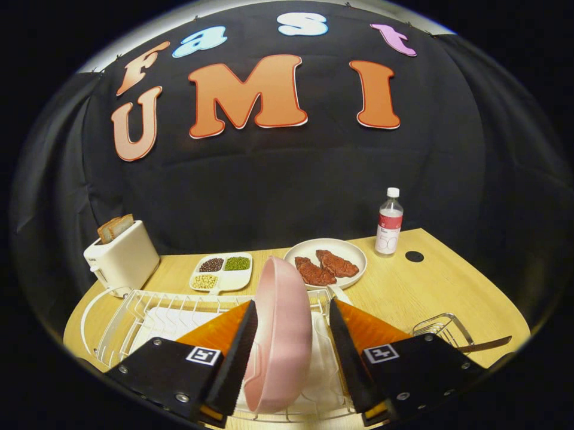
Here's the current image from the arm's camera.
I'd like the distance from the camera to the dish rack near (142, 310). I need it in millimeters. 281 mm
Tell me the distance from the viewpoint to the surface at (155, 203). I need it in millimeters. 598 mm
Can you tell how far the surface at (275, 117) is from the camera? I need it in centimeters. 49.4 cm
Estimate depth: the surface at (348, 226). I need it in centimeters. 62.0 cm
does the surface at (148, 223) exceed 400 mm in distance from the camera Yes
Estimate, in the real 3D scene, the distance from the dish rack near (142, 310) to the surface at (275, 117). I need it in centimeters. 65.2 cm
